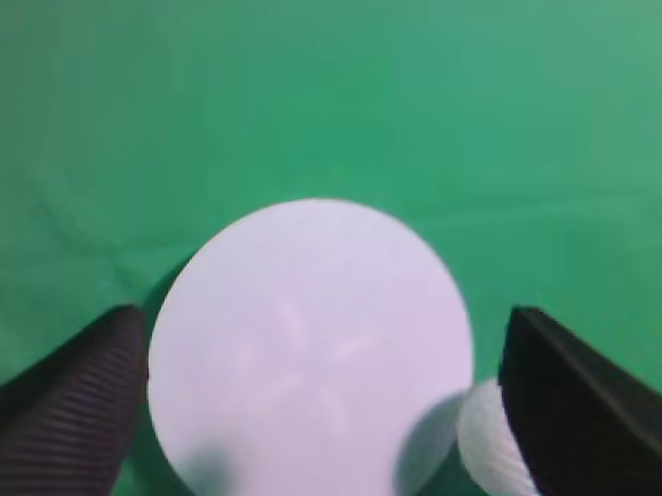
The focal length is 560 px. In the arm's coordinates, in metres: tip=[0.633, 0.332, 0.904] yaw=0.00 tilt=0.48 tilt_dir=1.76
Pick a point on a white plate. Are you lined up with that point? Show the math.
White plate: pixel (309, 346)
Where the gripper would land: (347, 311)
Gap right in the picture ≈ -0.014 m
Gap up in the picture ≈ -0.013 m
Picture right, in the arm's axes = (cos(yaw), sin(yaw)) = (cos(0.00), sin(0.00)) = (1.000, 0.000)
Picture up, in the arm's axes = (-sin(yaw), cos(yaw)) = (0.000, 1.000)
Move = gap right * picture right + gap up * picture up = -0.014 * (1.000, 0.000) + (-0.013) * (0.000, 1.000) = (-0.014, -0.013) m
Target = tip + move = (0.633, 0.332) + (-0.014, -0.013) = (0.619, 0.319) m
Distance to move = sqrt((-0.014)^2 + (-0.013)^2) = 0.019 m
Lined up (within 0.02 m)? 0.019 < 0.02, so yes
